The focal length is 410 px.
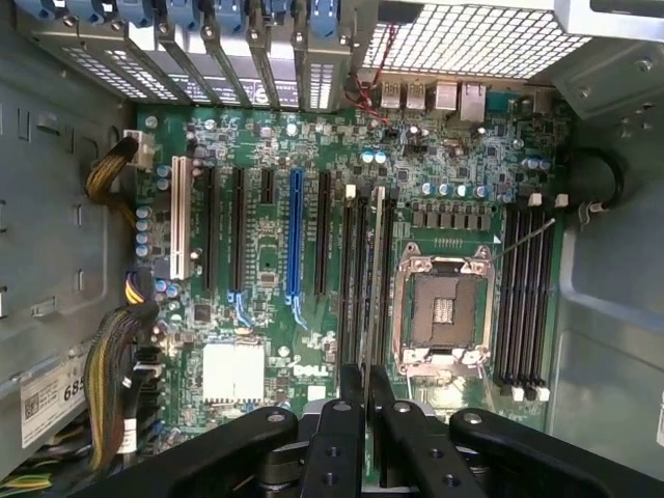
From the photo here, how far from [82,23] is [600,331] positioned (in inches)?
13.54

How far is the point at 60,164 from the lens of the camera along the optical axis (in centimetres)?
21.6

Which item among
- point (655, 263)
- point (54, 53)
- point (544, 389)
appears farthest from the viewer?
point (544, 389)

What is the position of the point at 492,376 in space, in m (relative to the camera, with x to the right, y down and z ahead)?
(0.127, 0.097, 0.320)

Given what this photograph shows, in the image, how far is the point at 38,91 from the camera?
196 millimetres

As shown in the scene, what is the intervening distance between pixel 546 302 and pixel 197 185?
0.28m

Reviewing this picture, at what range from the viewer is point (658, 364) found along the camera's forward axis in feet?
0.74

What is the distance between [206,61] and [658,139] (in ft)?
0.84

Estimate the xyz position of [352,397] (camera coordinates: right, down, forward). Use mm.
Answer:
(6, 42, 120)

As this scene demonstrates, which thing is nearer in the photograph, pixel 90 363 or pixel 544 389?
pixel 90 363

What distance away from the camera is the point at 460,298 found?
0.31 metres

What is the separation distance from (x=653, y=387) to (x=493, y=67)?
0.21 meters

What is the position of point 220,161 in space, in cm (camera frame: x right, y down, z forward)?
(-8.0, -6.7, 29.6)

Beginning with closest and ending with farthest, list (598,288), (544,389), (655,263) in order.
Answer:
(655,263), (598,288), (544,389)

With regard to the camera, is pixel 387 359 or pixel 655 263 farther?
pixel 387 359

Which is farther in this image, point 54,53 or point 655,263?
point 655,263

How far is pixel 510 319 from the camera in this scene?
315mm

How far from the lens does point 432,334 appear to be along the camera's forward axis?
31.3cm

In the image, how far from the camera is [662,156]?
0.23 metres

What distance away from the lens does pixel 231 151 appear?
29.5cm

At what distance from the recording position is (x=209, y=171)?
0.938 feet

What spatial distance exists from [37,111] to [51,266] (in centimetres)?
7.7

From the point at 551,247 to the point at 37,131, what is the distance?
33.5cm
